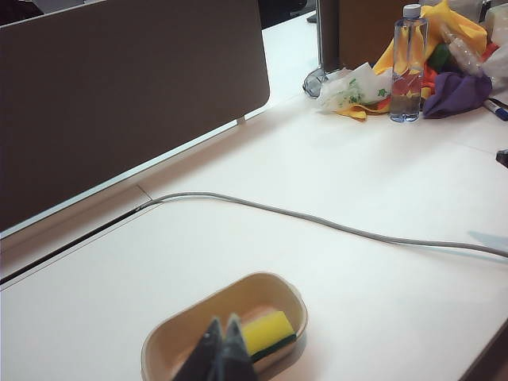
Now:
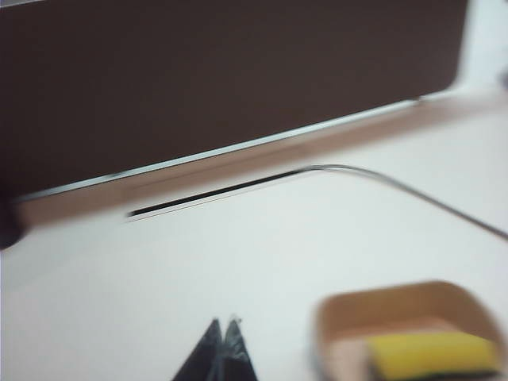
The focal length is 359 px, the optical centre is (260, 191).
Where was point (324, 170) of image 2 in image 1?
[162, 202]
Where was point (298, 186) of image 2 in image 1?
[139, 224]
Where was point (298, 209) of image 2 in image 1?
[140, 246]
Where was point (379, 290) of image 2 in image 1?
[207, 299]
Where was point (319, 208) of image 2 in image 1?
[160, 239]
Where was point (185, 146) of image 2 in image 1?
[10, 213]
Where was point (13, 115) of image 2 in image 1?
out of view
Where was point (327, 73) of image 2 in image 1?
[144, 111]
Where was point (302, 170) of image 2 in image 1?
[142, 207]
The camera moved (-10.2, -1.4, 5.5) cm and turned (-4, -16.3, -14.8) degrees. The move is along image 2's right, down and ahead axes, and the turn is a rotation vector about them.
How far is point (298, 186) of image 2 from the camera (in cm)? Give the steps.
Match in image 1: (139, 224)
Lens distortion: small
Without the rotation = (139, 224) rotated by (4, 16.3, 14.8) degrees = (244, 180)
Disparity in x = 244 − 298 = -54 px
Pixels from centre = 244 − 260 = -16 px
Depth = (focal length × move right − pixels from centre × move ahead) / disparity = (359 × (-10.2) − (-16) × 5.5) / (-54) = (-3661.8 − (-88)) / (-54) = -3573.8 / (-54) = 66.2 cm
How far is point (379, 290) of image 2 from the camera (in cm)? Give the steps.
Match in image 1: (207, 299)
Lens distortion: small
Without the rotation = (207, 299) rotated by (4, 16.3, 14.8) degrees = (287, 268)
Disparity in x = 287 − 379 = -92 px
Pixels from centre = 287 − 260 = 27 px
Depth = (focal length × move right − pixels from centre × move ahead) / disparity = (359 × (-10.2) − 27 × 5.5) / (-92) = (-3661.8 − 148.5) / (-92) = -3810.3 / (-92) = 41.4 cm
